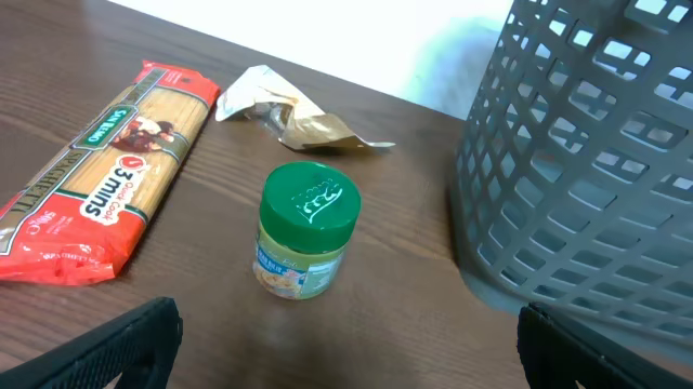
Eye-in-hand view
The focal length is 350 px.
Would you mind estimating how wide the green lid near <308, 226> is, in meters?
0.06m

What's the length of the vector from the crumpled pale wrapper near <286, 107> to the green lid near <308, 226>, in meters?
0.23m

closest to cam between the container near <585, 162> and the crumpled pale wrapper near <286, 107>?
the container

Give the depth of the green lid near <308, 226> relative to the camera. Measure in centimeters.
21cm

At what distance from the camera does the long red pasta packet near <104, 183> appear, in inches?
10in

